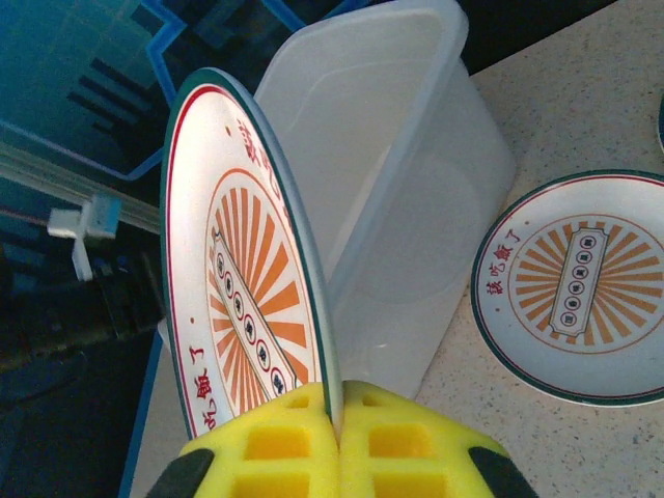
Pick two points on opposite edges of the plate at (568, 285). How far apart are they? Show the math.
Real size ≈ 17.3 cm
Opposite edges: (567, 177), (567, 398)
Size in pixels = 398 - 177 = 221 px
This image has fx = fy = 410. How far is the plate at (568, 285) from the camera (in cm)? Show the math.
Depth = focal length × real size / size in pixels = 410 × 17.3 / 221 = 32.1 cm
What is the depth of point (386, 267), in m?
0.281
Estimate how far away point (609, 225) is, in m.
0.318
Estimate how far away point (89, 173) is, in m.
0.732
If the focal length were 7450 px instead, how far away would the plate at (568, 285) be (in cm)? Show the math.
Depth = focal length × real size / size in pixels = 7450 × 17.3 / 221 = 583.2 cm
